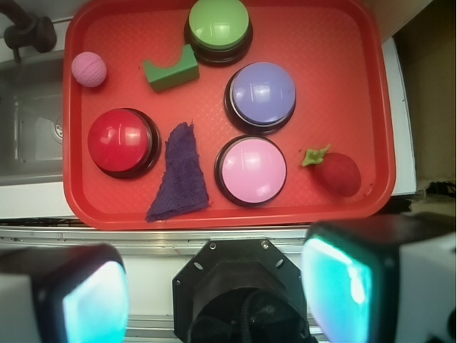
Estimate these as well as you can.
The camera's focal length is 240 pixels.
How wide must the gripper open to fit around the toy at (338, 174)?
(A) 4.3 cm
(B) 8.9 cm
(A)
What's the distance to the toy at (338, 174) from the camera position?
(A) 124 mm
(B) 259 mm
(B)
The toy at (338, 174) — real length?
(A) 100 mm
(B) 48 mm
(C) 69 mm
(C)
